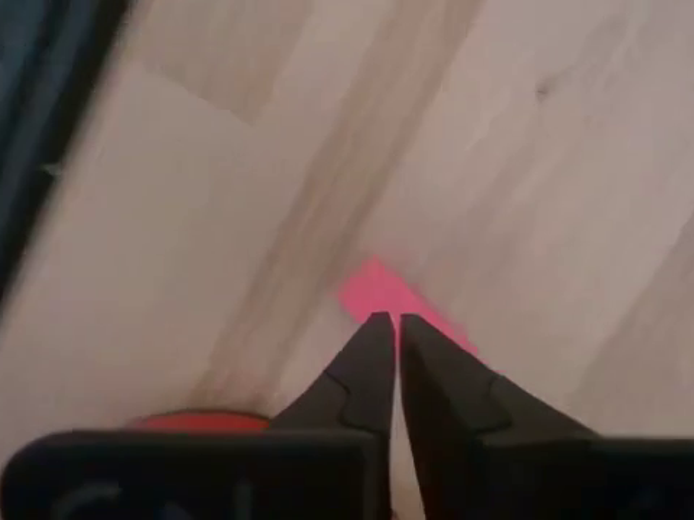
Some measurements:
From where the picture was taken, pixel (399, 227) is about 15.7 cm away.
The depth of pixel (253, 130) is 15.2 cm.
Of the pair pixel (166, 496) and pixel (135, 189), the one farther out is pixel (135, 189).
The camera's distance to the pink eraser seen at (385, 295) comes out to 16.1 cm.
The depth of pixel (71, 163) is 15.6 cm.
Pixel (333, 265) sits 16.0 cm from the camera.
